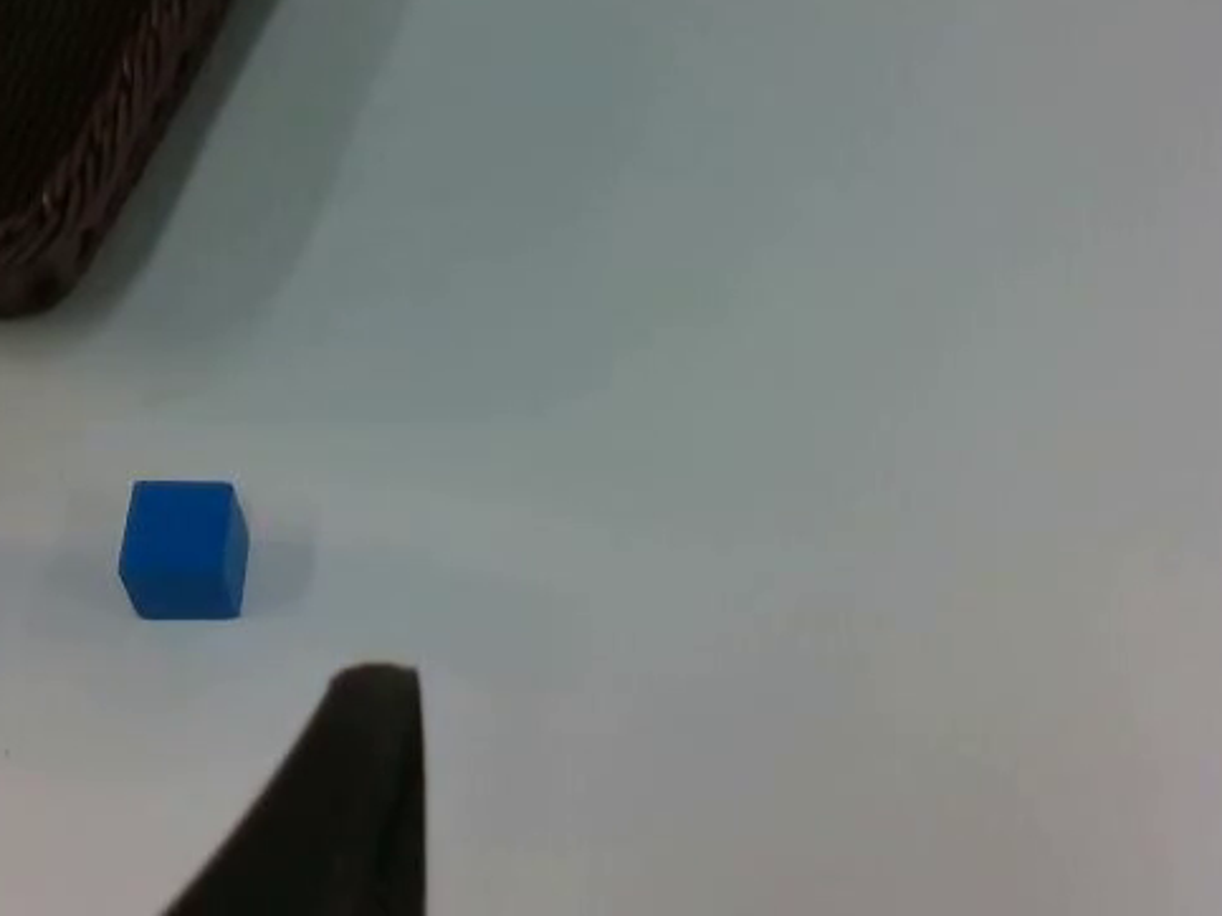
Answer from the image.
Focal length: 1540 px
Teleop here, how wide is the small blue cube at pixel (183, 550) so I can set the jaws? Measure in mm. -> Around 37 mm across.
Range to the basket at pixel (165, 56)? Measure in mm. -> Close to 511 mm.
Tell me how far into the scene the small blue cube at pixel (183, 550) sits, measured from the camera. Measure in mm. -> 431 mm.
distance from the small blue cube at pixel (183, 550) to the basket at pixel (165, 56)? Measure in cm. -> Close to 17.4 cm.
